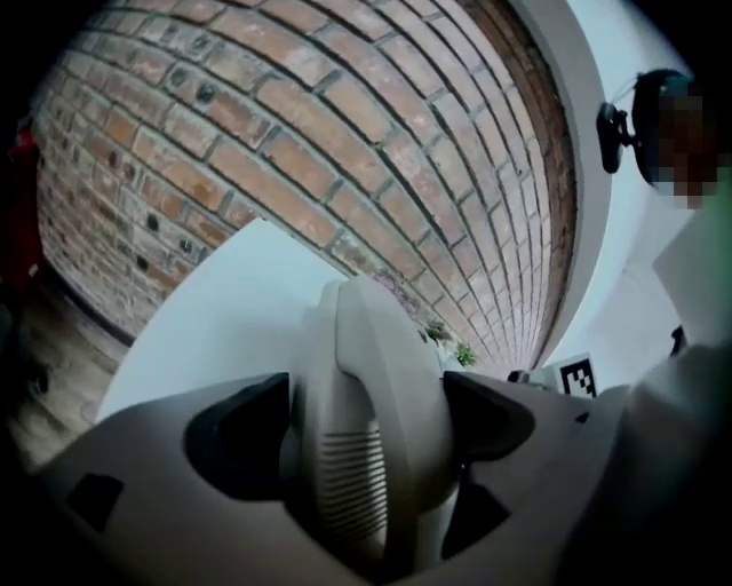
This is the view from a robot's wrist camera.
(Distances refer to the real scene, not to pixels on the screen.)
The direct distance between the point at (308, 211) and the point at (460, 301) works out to 0.436 m.
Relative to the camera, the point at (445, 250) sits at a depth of 0.337 m.
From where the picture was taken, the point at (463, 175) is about 0.249 m away.
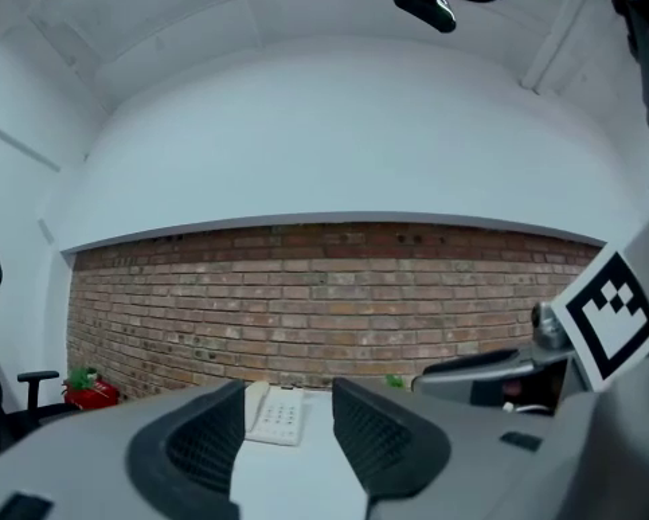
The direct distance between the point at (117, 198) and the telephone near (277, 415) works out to 1.435 m.
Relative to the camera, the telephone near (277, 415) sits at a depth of 0.403 m.
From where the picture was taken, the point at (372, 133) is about 0.846 m away.
